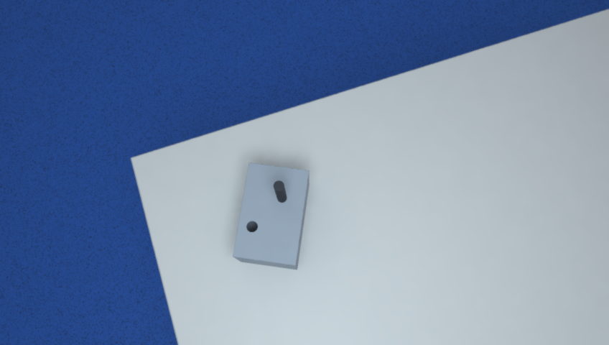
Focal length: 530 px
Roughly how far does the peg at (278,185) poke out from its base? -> 6.9 cm
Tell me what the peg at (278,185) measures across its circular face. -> 1.3 cm
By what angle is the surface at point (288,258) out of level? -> 0 degrees
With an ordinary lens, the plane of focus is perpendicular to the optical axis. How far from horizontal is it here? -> 14 degrees
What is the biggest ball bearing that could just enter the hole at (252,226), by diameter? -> 1.4 cm
